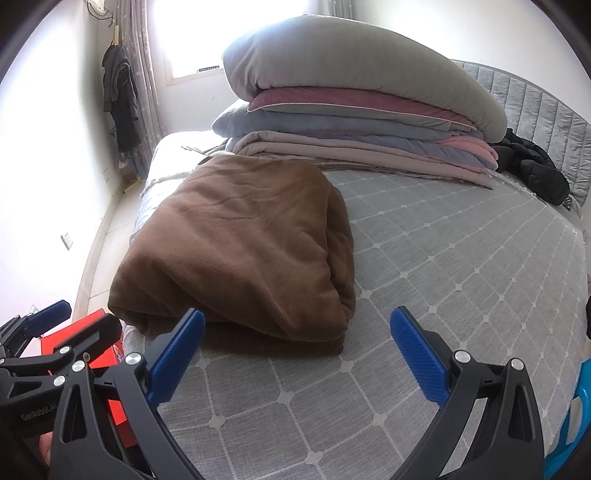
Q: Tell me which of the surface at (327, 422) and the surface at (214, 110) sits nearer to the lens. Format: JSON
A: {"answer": "surface at (327, 422)"}
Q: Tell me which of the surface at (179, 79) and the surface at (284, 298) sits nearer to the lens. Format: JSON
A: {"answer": "surface at (284, 298)"}
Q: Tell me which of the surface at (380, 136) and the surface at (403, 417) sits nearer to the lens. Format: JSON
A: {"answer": "surface at (403, 417)"}
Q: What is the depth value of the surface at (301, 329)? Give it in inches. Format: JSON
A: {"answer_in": 6.8}
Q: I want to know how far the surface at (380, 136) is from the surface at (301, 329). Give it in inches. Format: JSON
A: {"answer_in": 24.0}
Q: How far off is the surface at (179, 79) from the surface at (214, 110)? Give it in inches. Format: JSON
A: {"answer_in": 24.5}
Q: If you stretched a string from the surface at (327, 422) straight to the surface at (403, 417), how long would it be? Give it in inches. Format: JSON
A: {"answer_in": 3.1}
